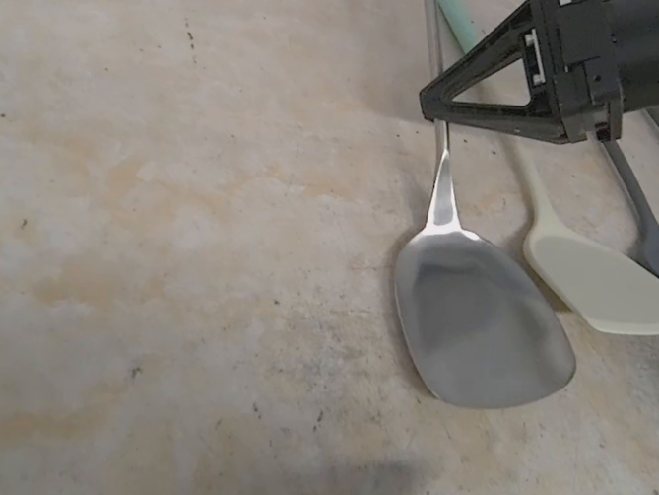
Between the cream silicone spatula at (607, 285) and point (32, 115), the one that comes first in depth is point (32, 115).
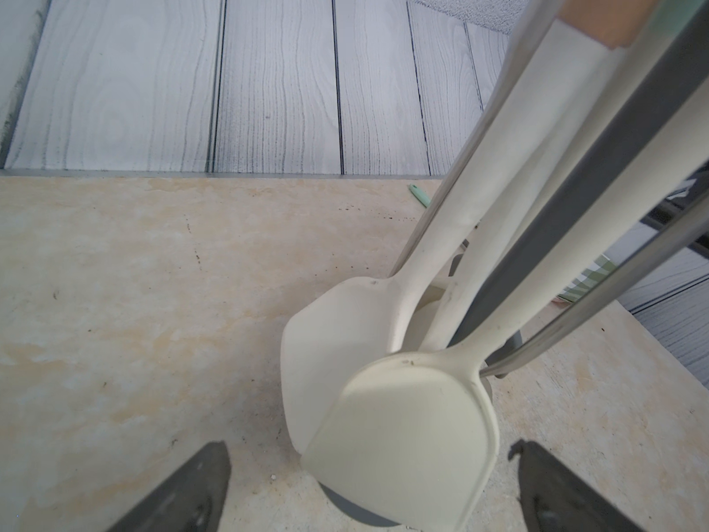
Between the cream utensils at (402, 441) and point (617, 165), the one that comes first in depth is point (617, 165).
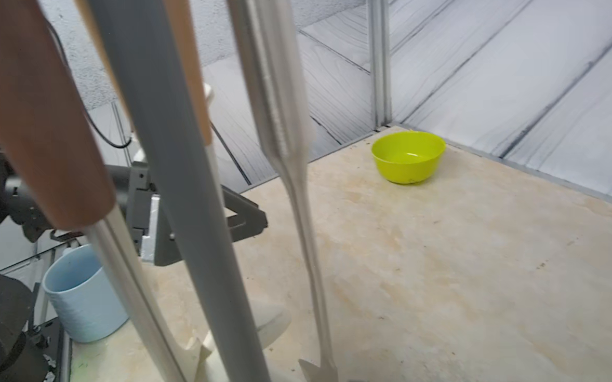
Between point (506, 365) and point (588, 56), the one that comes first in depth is point (506, 365).
